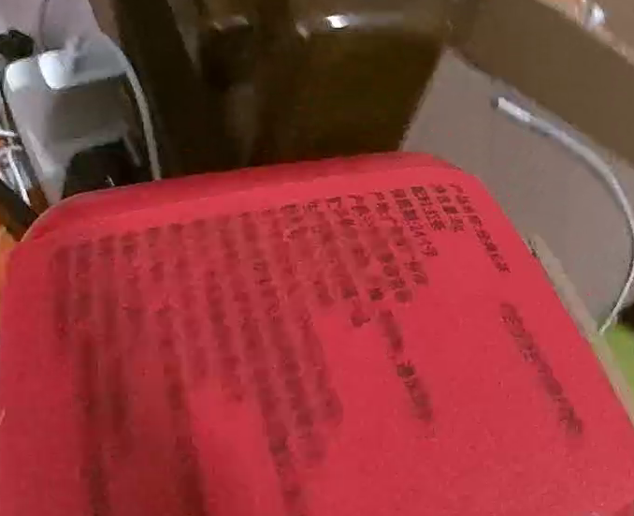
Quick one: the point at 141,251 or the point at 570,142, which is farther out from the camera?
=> the point at 570,142
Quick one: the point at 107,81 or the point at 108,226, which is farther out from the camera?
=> the point at 107,81
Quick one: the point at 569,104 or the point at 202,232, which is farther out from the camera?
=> the point at 569,104
